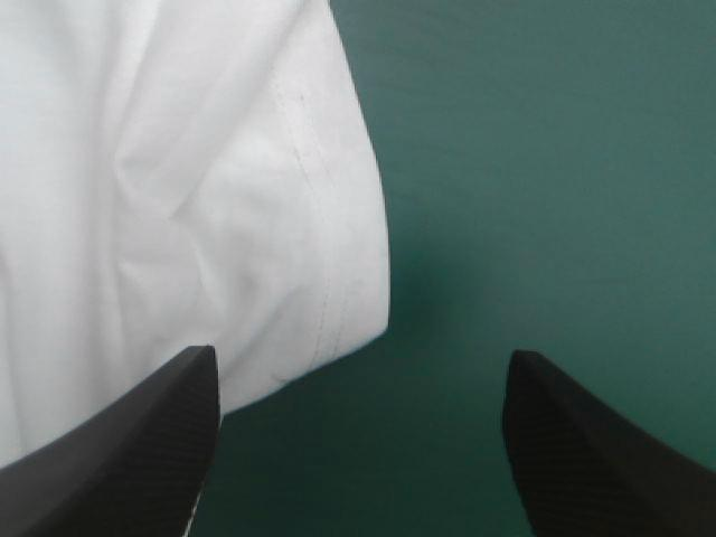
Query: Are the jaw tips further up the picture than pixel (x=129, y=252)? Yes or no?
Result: No.
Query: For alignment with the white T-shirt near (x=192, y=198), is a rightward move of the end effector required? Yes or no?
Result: No.
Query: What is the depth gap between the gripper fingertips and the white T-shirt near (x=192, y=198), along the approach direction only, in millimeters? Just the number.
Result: 47
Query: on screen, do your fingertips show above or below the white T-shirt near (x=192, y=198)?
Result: Below.
